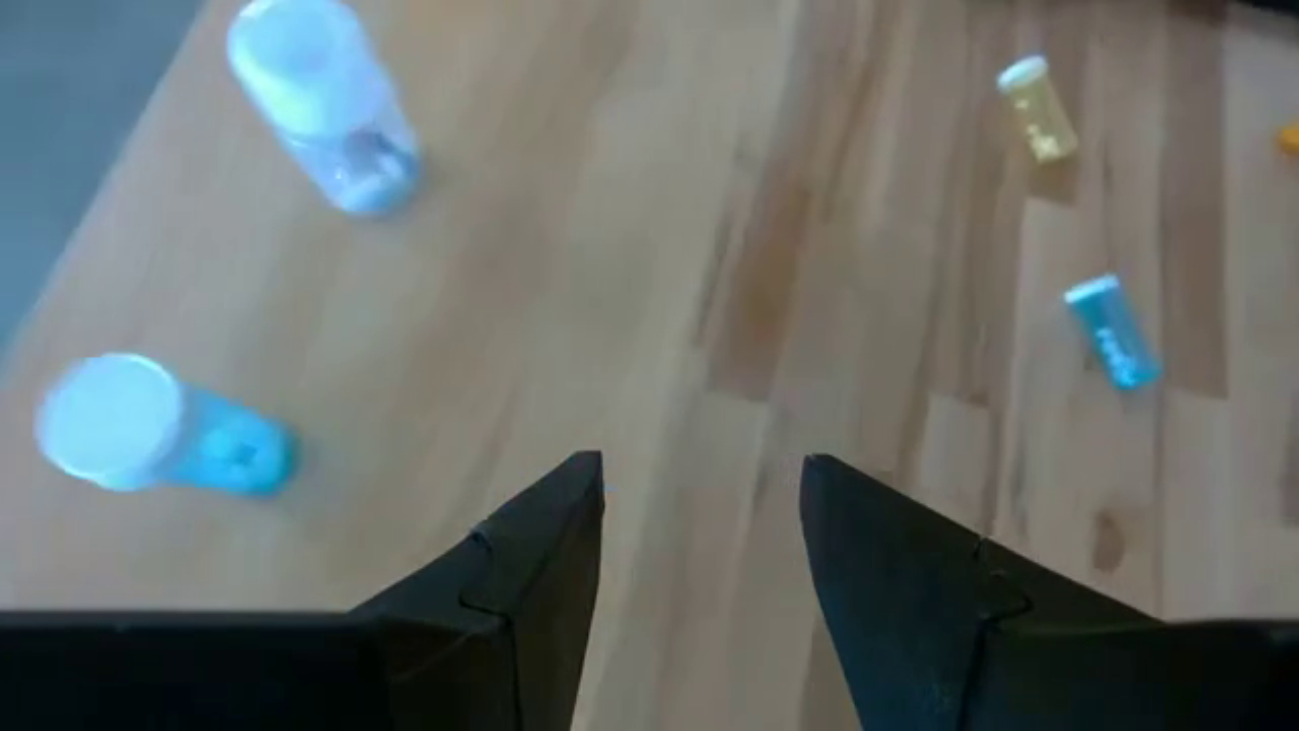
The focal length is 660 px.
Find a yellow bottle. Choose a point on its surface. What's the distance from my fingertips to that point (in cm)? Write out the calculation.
Where the fingertips would meet: pixel (714, 486), depth: about 11.0 cm
Yellow bottle: pixel (1026, 88), depth: about 41.2 cm
Ahead = object depth - fingertip depth = 41.2 - 11.0 = 30.2 cm
Right of the fingertips: about 22.5 cm
Down from the fingertips: about -19.8 cm
Total distance = sqrt(ahead^2 + right^2 + down^2) = sqrt(30.2^2 + 22.5^2 + (-19.8)^2) = 42.5 cm
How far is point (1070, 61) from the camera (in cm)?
44.2
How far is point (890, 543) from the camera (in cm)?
7.6
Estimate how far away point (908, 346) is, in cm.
37.7
